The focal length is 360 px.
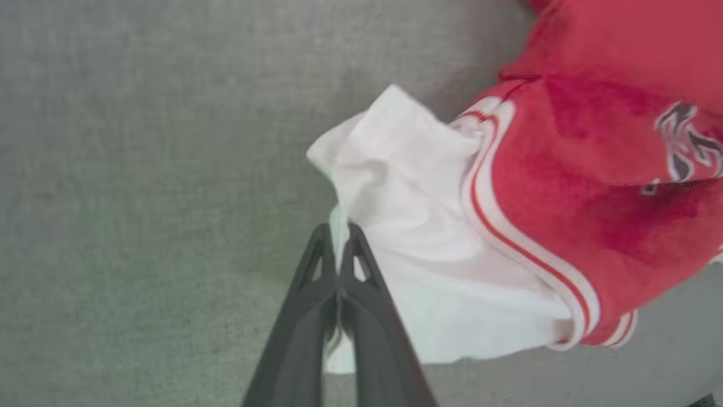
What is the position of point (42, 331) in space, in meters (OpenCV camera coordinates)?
(-0.122, 0.049, 0.133)

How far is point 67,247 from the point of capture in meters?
0.130

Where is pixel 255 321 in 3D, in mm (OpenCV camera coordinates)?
(-46, 51, 158)

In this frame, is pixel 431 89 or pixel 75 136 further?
pixel 431 89

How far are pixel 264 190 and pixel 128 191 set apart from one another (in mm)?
51

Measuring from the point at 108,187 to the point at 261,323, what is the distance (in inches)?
3.29

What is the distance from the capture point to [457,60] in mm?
175

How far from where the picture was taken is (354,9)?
6.12 inches

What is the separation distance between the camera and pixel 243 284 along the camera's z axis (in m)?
0.154

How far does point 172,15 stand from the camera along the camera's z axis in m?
0.131

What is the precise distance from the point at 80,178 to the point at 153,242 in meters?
0.036

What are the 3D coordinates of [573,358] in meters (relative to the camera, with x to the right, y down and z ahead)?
(0.137, 0.100, 0.243)

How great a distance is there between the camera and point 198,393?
0.157 meters

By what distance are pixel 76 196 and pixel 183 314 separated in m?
0.062

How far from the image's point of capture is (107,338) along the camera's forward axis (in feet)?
0.461

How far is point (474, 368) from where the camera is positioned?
0.214m

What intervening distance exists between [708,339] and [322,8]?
39.2 centimetres

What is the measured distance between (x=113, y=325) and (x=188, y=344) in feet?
0.099

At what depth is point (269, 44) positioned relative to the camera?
0.145m
